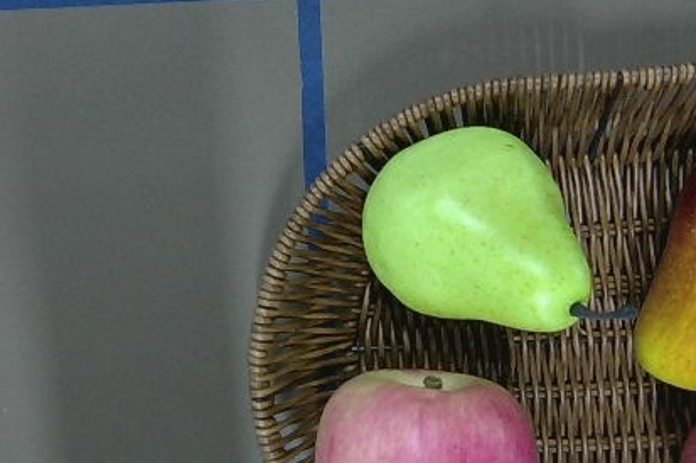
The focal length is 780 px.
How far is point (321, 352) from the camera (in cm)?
32.7
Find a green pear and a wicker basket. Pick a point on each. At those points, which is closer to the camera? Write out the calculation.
Green pear: at (471, 238), depth: about 28.0 cm
Wicker basket: at (621, 137), depth: about 32.0 cm
Comparison: 28.0 < 32.0
Answer: green pear
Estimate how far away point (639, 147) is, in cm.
32.5
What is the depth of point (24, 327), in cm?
35.0
